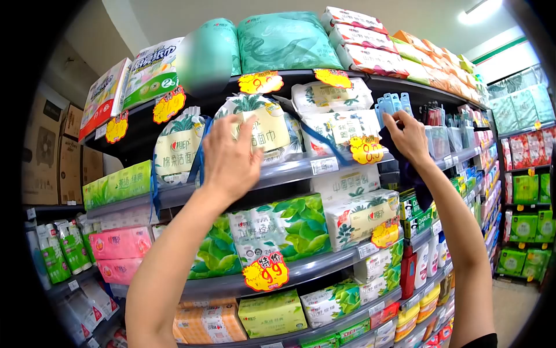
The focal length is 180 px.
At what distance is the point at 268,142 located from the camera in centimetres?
33.7

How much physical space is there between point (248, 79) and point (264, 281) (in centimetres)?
43.2

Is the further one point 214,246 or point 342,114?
point 342,114

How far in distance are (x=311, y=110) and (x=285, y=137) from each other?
119mm

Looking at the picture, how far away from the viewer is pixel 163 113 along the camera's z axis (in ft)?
0.965

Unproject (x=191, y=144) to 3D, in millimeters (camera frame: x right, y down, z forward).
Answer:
(-209, -71, 317)

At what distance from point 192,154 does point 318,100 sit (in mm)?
315

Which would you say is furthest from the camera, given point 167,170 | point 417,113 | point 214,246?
point 417,113

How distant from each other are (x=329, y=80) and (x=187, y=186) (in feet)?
1.276

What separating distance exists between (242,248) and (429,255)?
0.664 m

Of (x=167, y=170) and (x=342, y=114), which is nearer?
(x=167, y=170)

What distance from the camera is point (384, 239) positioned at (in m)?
0.391

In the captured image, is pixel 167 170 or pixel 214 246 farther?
pixel 214 246

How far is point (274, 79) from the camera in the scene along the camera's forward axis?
34.4cm

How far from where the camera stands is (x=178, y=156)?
1.021 ft

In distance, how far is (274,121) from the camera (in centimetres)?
33.3

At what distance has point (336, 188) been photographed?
0.462 m

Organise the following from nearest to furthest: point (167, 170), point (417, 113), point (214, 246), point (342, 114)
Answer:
1. point (167, 170)
2. point (214, 246)
3. point (342, 114)
4. point (417, 113)

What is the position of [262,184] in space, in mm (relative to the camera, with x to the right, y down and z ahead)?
(-60, 10, 342)

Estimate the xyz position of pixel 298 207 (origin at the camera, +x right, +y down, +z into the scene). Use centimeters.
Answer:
(0.9, 6.1, 38.1)

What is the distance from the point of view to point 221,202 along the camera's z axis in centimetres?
21.5

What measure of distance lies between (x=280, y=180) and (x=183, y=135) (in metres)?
0.228

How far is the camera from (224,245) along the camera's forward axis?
0.357 metres
